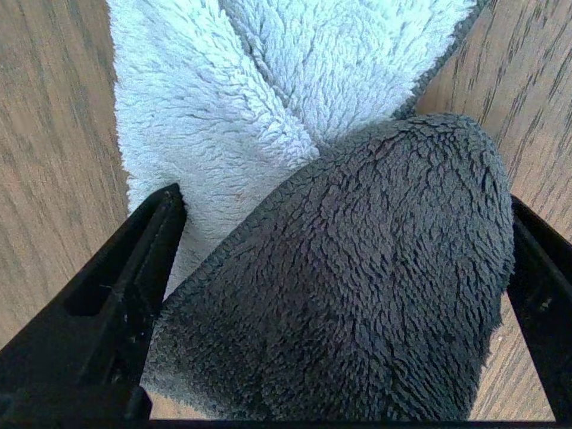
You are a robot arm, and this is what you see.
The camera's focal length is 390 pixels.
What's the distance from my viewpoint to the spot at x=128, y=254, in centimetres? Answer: 8.2 centimetres.
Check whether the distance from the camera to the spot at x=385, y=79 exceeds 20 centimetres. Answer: No.
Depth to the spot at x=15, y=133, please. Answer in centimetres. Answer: 11.9 centimetres.
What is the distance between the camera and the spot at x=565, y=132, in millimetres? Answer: 102 millimetres.
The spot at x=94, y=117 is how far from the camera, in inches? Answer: 4.3 inches.
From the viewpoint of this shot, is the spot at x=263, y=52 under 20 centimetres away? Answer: Yes.
